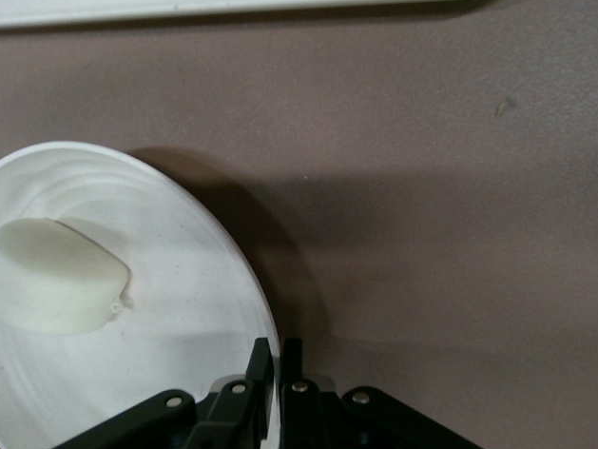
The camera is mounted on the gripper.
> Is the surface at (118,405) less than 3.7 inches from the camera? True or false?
False
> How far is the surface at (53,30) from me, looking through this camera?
About 17.4 centimeters.
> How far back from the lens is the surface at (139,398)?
Roughly 18.6 centimeters from the viewpoint.
